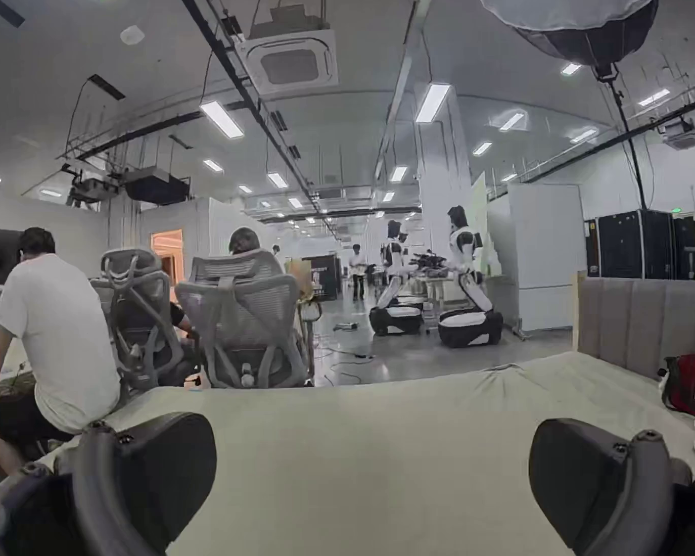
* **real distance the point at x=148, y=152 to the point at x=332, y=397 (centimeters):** 771
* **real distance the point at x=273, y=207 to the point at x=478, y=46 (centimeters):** 654
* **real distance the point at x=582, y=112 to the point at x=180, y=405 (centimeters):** 928
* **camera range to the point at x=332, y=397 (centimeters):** 98
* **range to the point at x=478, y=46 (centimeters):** 369
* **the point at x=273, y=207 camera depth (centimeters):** 803
